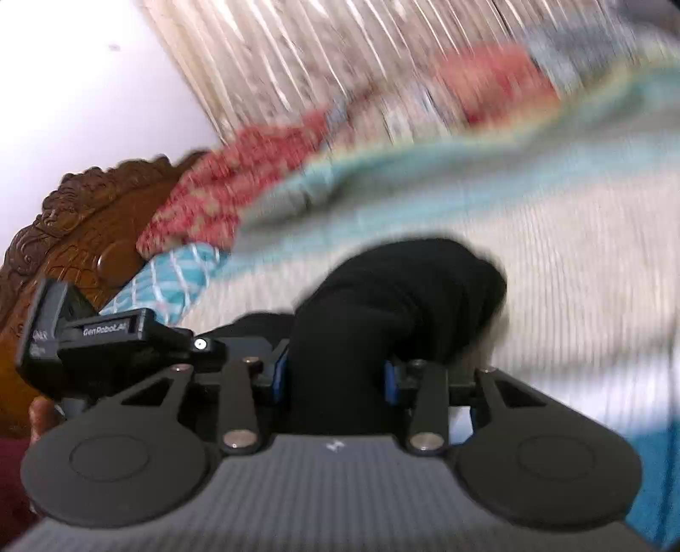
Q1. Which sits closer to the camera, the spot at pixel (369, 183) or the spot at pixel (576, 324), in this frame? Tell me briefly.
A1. Closer: the spot at pixel (576, 324)

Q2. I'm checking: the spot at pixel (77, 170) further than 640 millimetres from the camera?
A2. yes

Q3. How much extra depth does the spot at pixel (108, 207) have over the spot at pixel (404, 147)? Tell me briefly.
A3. 324 millimetres, approximately.

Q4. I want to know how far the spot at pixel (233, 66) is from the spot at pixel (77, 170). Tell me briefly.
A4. I'd say 863 millimetres.

